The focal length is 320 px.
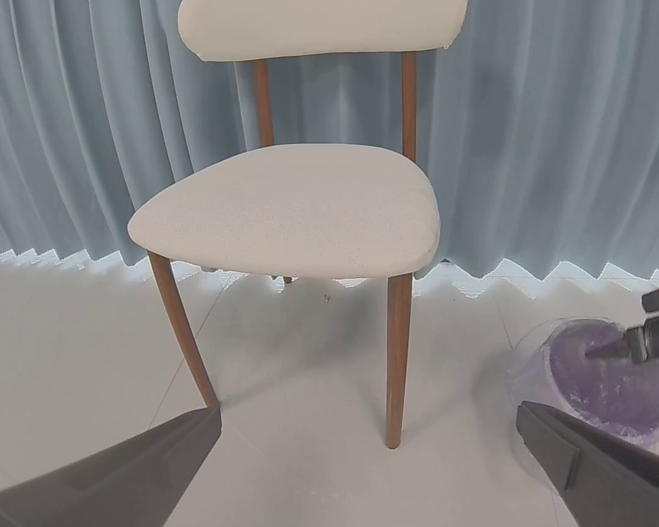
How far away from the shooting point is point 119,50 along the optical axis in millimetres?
651

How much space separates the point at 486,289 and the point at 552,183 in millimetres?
373

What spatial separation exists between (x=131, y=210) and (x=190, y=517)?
3.286ft

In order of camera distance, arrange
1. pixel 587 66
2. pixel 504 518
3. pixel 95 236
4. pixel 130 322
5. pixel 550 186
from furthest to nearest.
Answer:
pixel 95 236
pixel 130 322
pixel 550 186
pixel 587 66
pixel 504 518

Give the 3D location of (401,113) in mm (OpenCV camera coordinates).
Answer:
(164, -351, 689)

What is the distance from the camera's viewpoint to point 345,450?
1.968ft

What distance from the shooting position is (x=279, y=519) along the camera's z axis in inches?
19.70

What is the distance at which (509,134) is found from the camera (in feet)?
2.162

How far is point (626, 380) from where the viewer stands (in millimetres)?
391

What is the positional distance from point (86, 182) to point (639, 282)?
2.059 meters

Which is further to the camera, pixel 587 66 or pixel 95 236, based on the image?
pixel 95 236

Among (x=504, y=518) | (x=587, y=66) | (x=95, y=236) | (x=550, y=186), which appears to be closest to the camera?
(x=504, y=518)

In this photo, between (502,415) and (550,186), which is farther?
(550,186)

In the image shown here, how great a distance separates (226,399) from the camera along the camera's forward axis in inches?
28.83

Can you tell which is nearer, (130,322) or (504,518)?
(504,518)

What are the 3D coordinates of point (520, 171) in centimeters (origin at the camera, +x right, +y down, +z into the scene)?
(46.6, -22.7, 68.5)

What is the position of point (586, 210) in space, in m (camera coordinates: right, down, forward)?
(0.679, -0.139, 0.684)

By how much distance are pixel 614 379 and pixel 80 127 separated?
1509 millimetres

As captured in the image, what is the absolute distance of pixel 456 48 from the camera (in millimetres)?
568

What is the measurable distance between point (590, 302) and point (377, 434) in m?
0.757

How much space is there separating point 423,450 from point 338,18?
0.819m

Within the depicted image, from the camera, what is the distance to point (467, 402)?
24.99 inches

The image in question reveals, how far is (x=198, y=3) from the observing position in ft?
1.463
